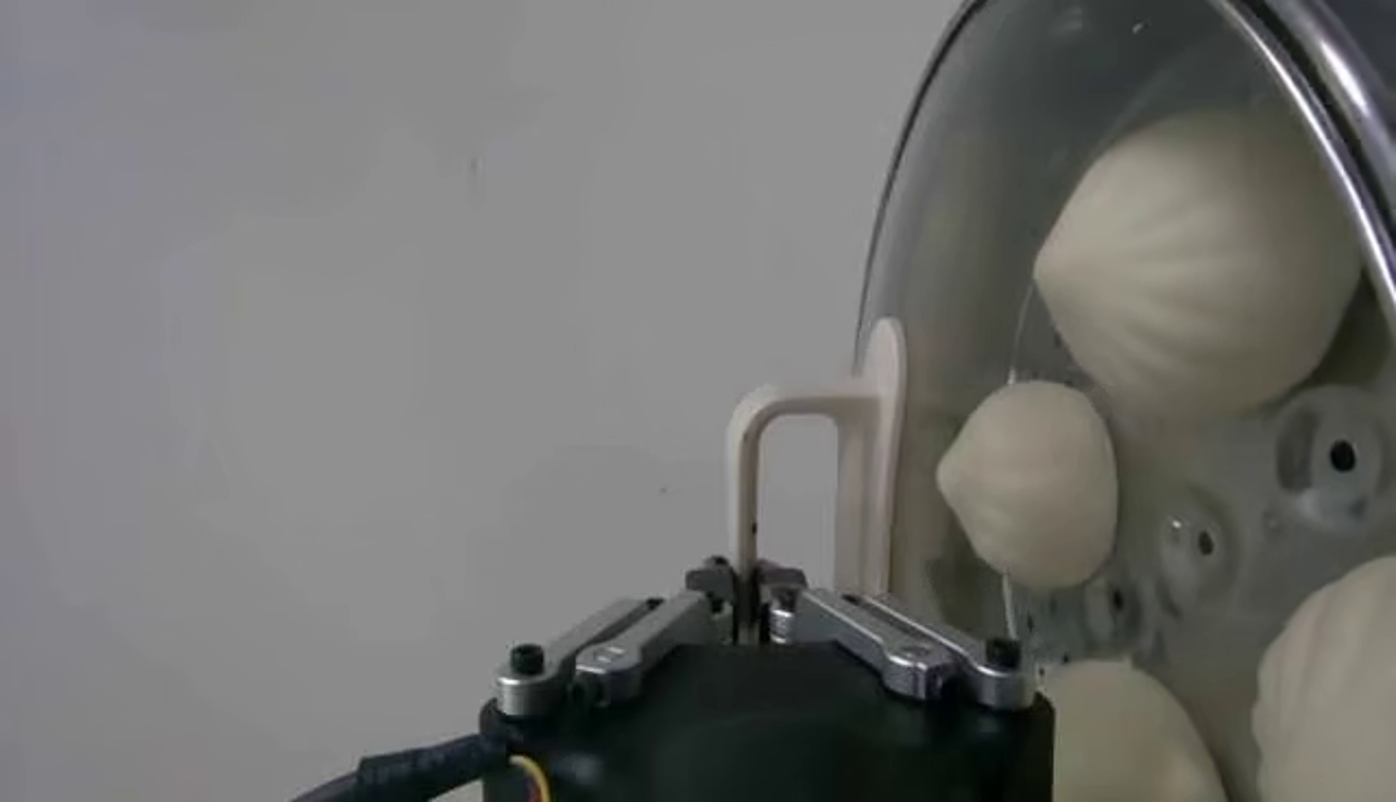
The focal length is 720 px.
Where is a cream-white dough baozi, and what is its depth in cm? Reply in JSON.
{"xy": [1026, 474], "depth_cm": 25.1}
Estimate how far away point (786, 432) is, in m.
0.530
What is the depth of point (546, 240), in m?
0.510
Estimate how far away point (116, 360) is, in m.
0.524
